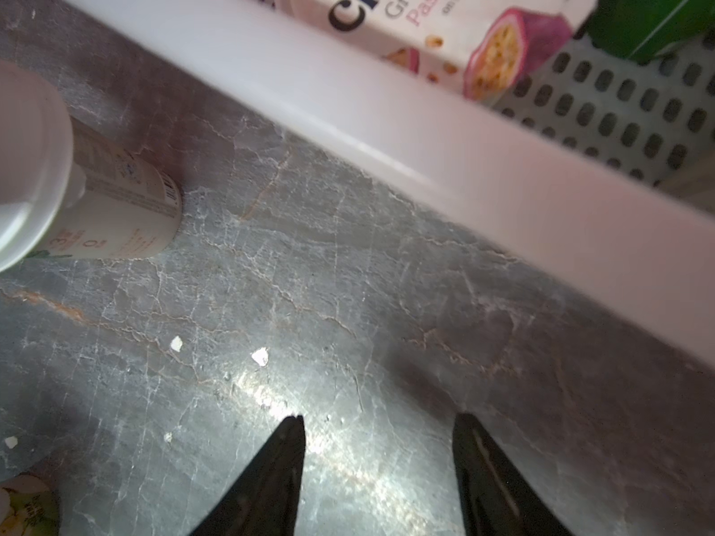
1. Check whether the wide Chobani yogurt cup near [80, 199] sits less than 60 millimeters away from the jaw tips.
no
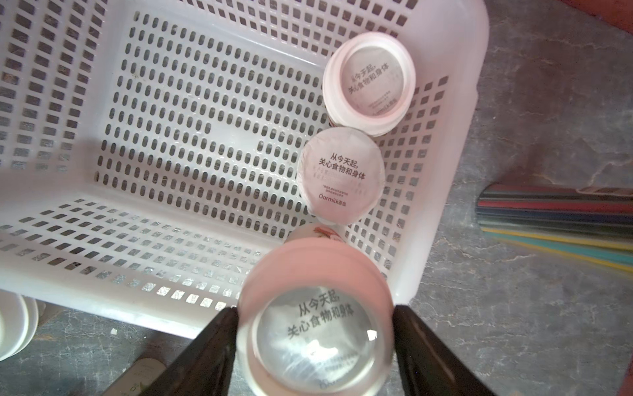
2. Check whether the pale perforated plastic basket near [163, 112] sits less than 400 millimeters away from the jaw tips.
yes
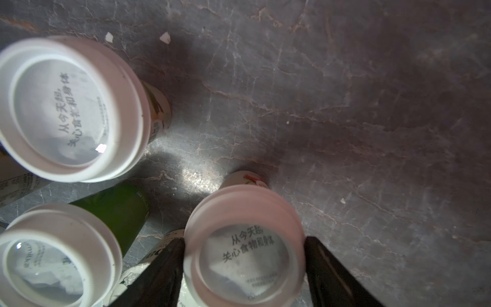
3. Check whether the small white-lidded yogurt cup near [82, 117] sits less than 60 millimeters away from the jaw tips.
no
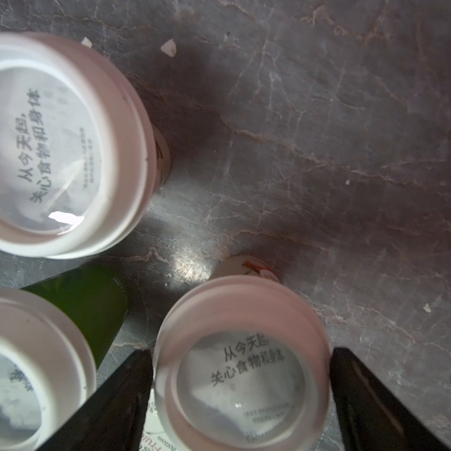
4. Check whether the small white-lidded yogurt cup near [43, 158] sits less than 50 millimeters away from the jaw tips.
no
